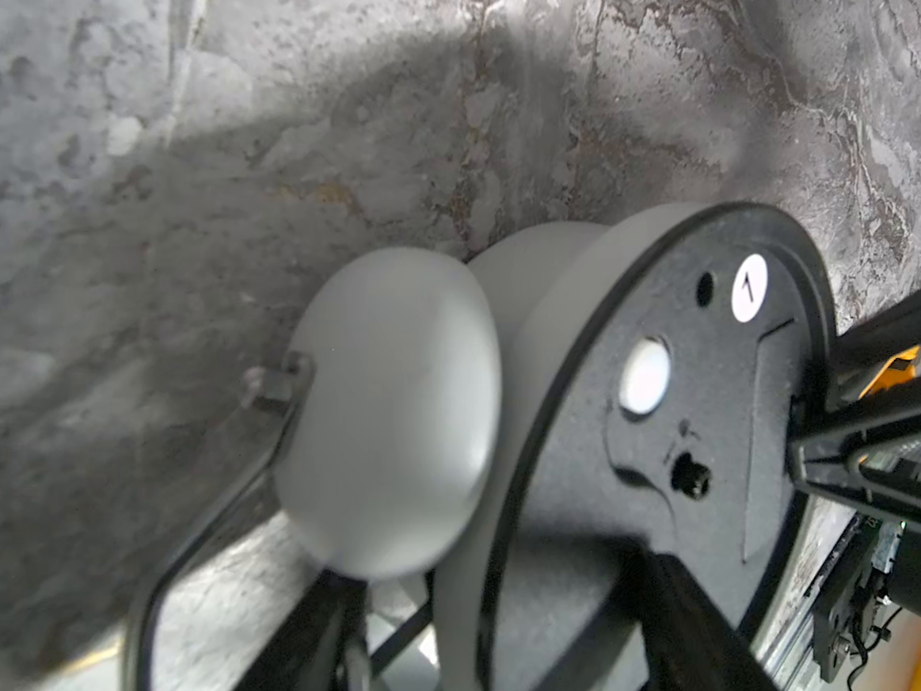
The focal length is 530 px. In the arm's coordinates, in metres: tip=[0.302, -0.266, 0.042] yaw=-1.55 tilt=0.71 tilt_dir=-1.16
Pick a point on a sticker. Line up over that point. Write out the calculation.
Sticker: pixel (749, 287)
Where the gripper would land: (509, 591)
Gap right in the image ~ 0.049 m
Gap up in the image ~ 0.048 m
Image right, in the arm's axes = (cos(yaw), sin(yaw)) = (cos(-1.55), sin(-1.55)) = (0.021, -1.000)
Image up, in the arm's axes = (-sin(yaw), cos(yaw)) = (1.000, 0.021)
Move = gap right * image right + gap up * image up = 0.049 * (0.021, -1.000) + 0.048 * (1.000, 0.021) = (0.049, -0.048) m
New position = tip + move = (0.302, -0.266) + (0.049, -0.048) = (0.351, -0.314) m
Distance to move = sqrt(0.049**2 + (-0.048)**2) = 0.069 m
Already lined up (within 0.02 m)? 0.069 >= 0.02, so no
